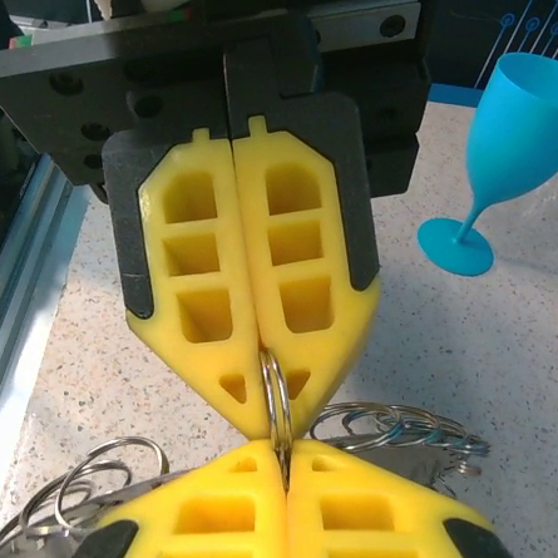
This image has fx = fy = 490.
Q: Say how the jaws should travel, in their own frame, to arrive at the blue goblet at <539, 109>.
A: right by 16.6 centimeters, up by 3.4 centimeters, forward by 26.8 centimeters
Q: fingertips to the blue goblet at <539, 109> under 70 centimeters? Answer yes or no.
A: yes
